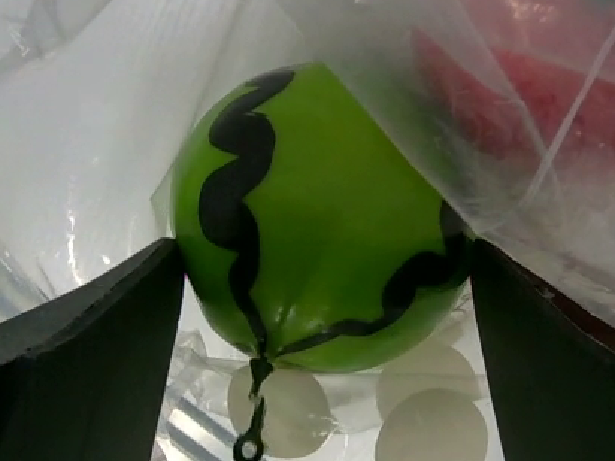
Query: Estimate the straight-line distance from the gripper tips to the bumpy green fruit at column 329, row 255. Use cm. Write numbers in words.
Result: three centimetres
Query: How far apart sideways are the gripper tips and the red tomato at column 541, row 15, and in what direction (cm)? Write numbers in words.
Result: right by six centimetres
